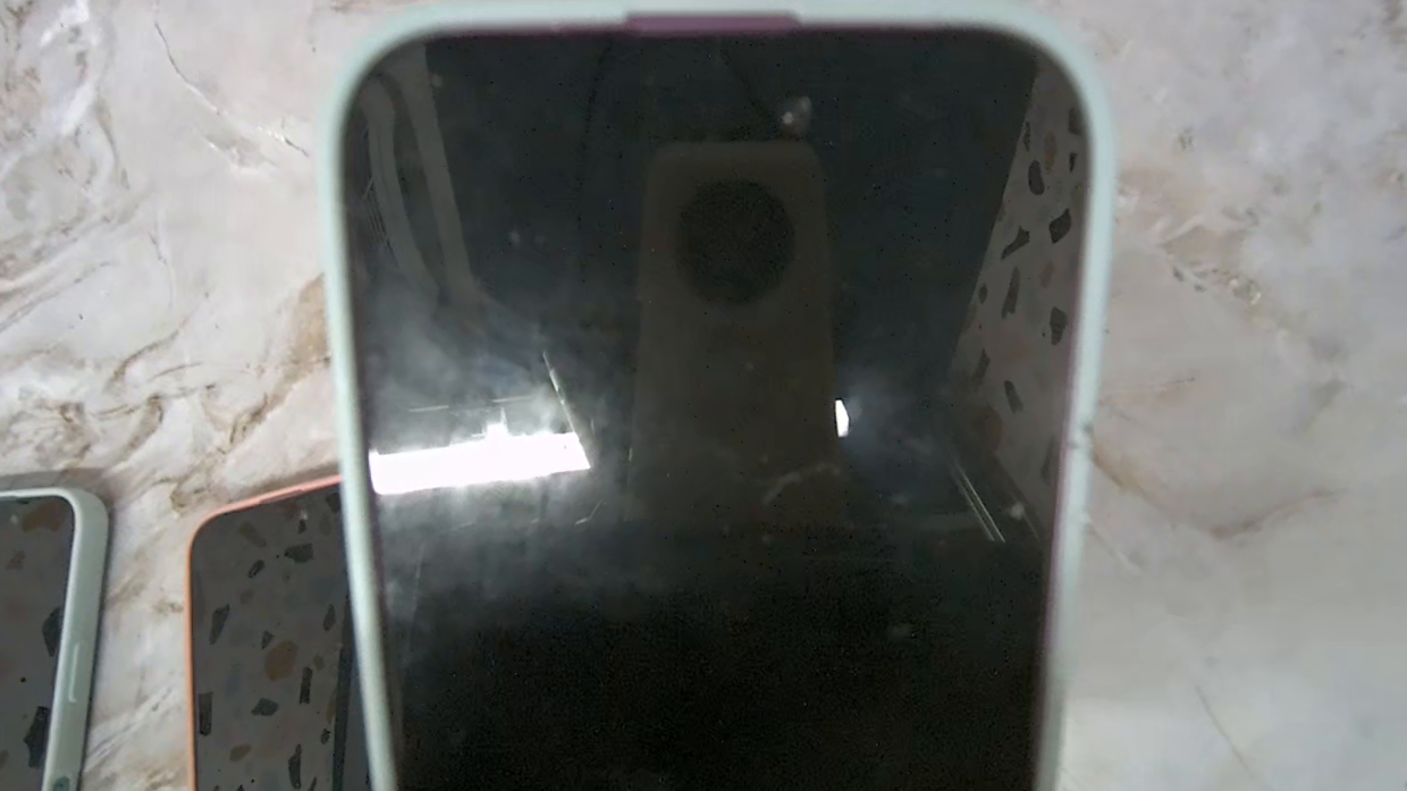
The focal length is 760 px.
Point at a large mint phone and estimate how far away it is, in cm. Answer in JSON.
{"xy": [780, 613], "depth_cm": 8.1}
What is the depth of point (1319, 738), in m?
0.186
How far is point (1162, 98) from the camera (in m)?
0.225
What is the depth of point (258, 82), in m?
0.292
